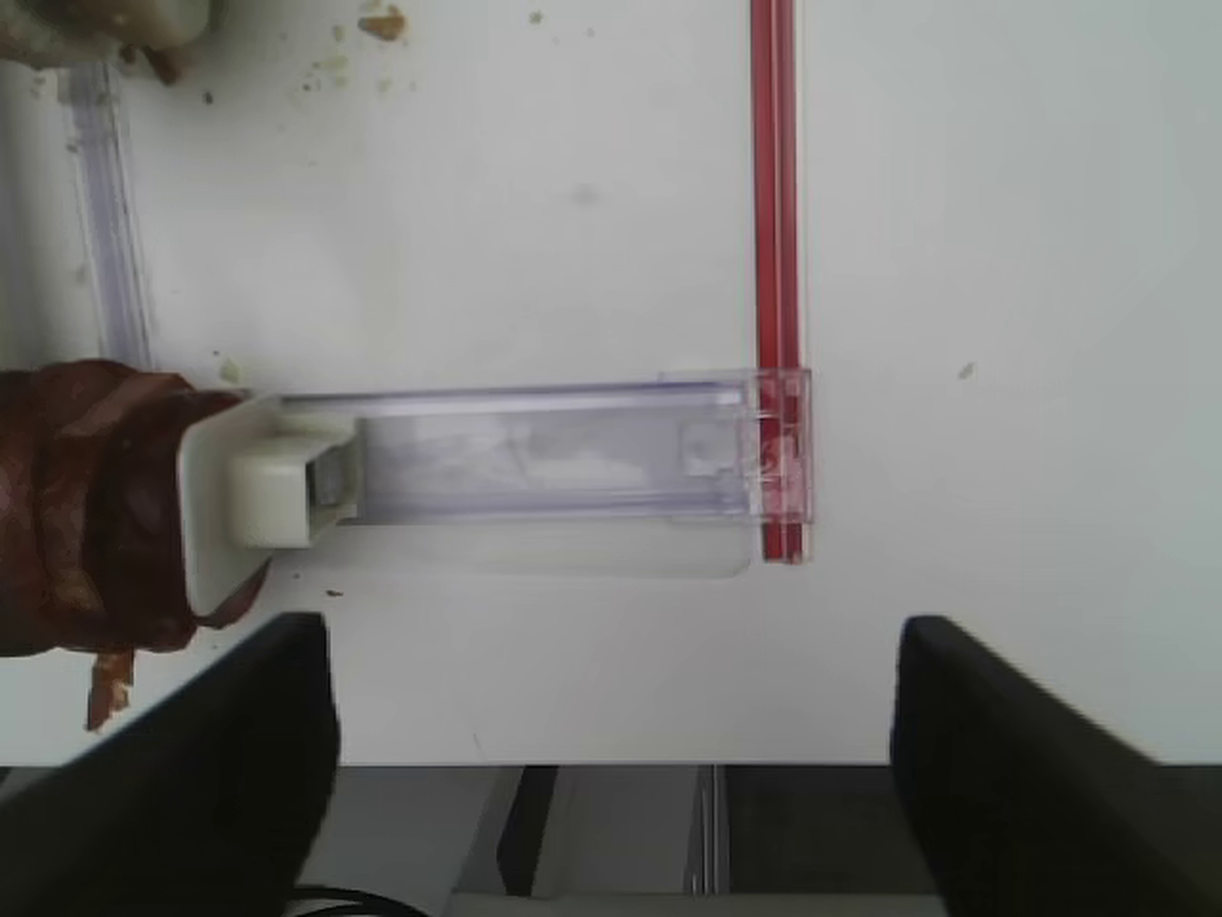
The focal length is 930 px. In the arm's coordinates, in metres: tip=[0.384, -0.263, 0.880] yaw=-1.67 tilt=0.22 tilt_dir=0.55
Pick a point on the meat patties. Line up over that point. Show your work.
Meat patties: pixel (77, 505)
Spot straight below the gripper: (675, 465)
Offset right in the image ≈ -0.108 m
Offset up in the image ≈ 0.006 m (measured in the arm's xy plane; from this camera angle, the point appears below the landing spot)
Image right, in the arm's axes = (cos(yaw), sin(yaw)) = (cos(-1.67), sin(-1.67)) = (-0.099, -0.995)
Image up, in the arm's axes = (-sin(yaw), cos(yaw)) = (0.995, -0.099)
Move = offset right × image right + offset up × image up = -0.108 × (-0.099, -0.995) + 0.006 × (0.995, -0.099) = (0.017, 0.107) m
Goal = tip + move = (0.384, -0.263) + (0.017, 0.107) = (0.401, -0.156) m
Distance to move = √(0.017² + 0.107²) = 0.108 m
Already lined up (within 0.02 m)? 0.108 ≥ 0.02, so no
